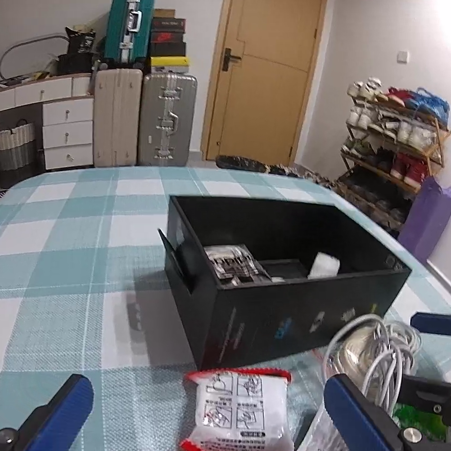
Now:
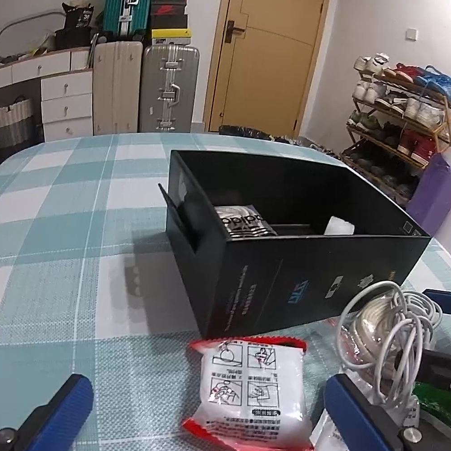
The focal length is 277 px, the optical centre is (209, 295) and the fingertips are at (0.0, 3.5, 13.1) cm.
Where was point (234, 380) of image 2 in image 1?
[224, 406]
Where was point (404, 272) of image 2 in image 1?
[386, 305]
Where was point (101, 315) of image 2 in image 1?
[106, 347]
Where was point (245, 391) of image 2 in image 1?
[234, 416]
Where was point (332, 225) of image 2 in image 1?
[319, 262]
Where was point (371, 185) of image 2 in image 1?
[359, 220]
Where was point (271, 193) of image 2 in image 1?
[262, 233]
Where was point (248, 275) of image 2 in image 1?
[237, 315]
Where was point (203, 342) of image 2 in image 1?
[198, 373]
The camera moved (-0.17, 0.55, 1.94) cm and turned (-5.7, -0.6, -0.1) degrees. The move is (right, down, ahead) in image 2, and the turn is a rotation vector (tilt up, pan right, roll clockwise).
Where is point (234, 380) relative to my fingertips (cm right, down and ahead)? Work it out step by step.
Match in image 1: (224, 406)
Lens distortion: small
With the camera's turn undone = (224, 406) rotated by (5.7, 0.6, 0.1) degrees = (226, 375)
Parallax in x = 226 - 234 = -8 px, too small to triangulate
Depth by eye: about 12.0 cm
Right of the camera = (x - centre x) * depth / focal length = (234 - 209) * 12.0 / 277 = 1.1 cm
Down from the camera = (y - centre y) * depth / focal length = (380 - 295) * 12.0 / 277 = 3.7 cm
From the fingertips = (right, down, depth) - fingertips = (1.1, 3.7, 12.0) - (0.0, 3.5, 13.1) = (1.1, 0.2, -1.1) cm
Is that point where the fingertips would close? yes
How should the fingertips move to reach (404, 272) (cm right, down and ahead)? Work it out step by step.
Match in image 1: (386, 305)
Lens distortion: too large to triangulate
Depth by eye: about 17.9 cm
Right of the camera: about 15.4 cm
Down from the camera: about -1.8 cm
From the fingertips = (right, down, depth) - fingertips = (15.4, -1.8, 17.9) - (0.0, 3.5, 13.1) = (15.4, -5.3, 4.8) cm
Is that point where the fingertips would close? no
